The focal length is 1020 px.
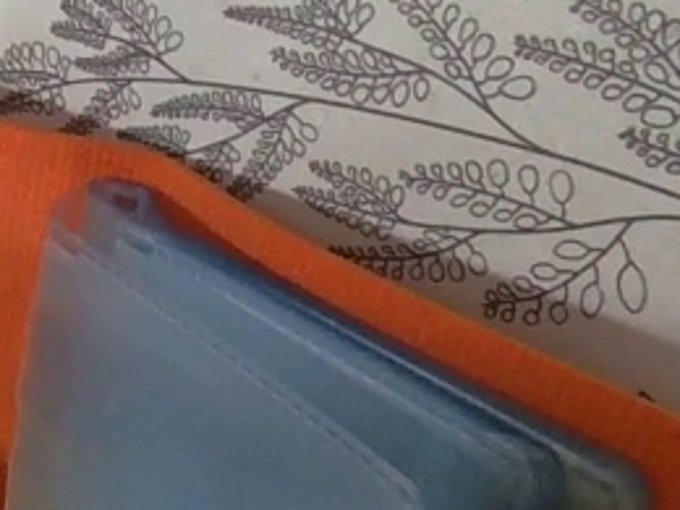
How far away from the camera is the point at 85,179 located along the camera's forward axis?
12.3 centimetres

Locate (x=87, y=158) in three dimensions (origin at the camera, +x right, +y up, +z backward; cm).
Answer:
(-3.1, 1.2, -12.4)

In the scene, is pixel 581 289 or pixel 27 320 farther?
pixel 27 320

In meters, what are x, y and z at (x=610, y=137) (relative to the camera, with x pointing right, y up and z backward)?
(0.025, 0.011, -0.102)

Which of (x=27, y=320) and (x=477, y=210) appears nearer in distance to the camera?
(x=477, y=210)

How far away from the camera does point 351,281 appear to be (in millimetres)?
111

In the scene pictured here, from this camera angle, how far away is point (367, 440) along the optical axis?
10.5 centimetres

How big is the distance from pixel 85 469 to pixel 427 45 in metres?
0.063

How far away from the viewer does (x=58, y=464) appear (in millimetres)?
124

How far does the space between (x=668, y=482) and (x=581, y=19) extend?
4.4 centimetres

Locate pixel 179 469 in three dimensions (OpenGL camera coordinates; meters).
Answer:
(-0.018, -0.024, -0.115)

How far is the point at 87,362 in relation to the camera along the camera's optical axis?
11.8 centimetres

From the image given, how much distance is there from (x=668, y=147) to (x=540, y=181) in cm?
1.2

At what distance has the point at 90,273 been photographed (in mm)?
116

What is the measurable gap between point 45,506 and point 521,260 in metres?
0.066

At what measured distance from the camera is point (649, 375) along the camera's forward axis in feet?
0.347

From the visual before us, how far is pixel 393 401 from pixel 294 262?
0.065 feet

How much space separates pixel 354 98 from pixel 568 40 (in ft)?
0.077

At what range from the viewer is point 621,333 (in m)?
0.106

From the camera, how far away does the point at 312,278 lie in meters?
0.113
